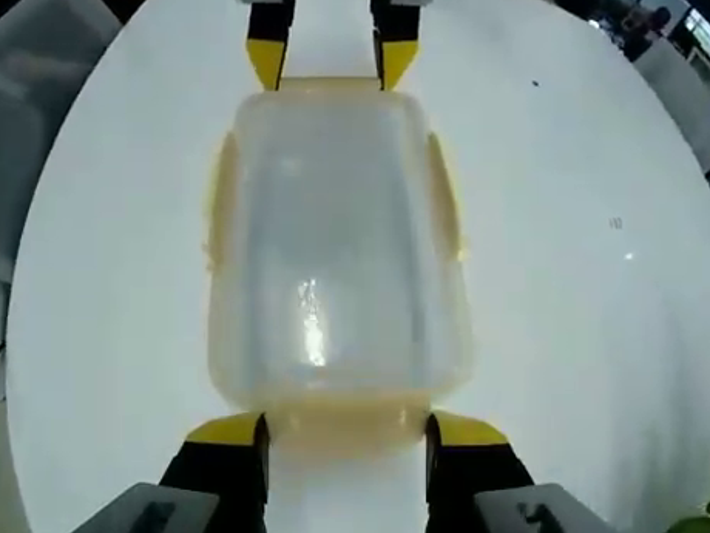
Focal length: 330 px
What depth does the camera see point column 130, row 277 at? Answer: 193 mm.
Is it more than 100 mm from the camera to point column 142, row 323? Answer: Yep.
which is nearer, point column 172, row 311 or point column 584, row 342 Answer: Point column 172, row 311.
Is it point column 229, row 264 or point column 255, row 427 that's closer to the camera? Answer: Point column 255, row 427.
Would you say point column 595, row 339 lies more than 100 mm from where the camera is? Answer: Yep.
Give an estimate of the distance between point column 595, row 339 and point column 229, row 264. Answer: 298 mm.
